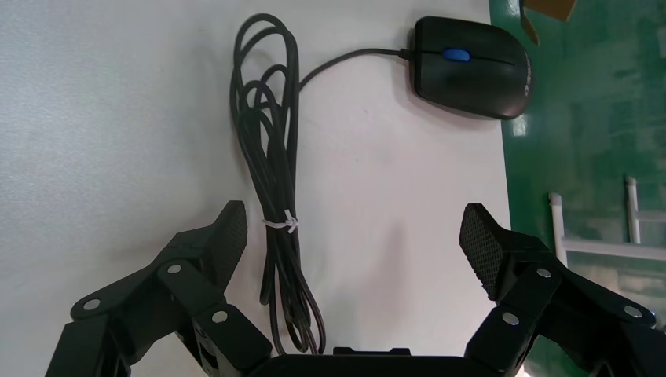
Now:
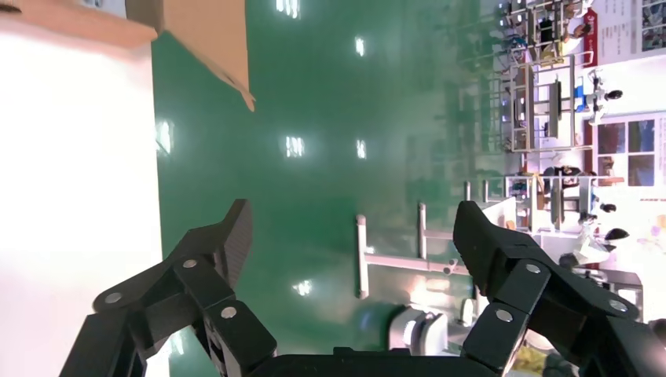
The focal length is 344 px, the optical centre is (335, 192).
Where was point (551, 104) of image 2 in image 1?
out of view
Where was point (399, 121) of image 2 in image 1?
[593, 78]
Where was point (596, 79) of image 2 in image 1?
out of view
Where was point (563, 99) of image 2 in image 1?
out of view
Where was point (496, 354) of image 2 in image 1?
on the gripper
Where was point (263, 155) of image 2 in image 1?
hidden
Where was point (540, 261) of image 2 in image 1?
on the gripper
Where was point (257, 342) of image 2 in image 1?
on the gripper
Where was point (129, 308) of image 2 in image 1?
on the gripper
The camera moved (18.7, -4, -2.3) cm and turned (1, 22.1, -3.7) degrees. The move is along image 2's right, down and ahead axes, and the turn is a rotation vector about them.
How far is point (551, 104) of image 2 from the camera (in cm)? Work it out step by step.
In image 1: out of view, so can't triangulate
Depth by eye ≈ 411.1 cm
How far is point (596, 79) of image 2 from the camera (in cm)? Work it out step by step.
In image 1: out of view, so can't triangulate
Depth by eye ≈ 414.1 cm
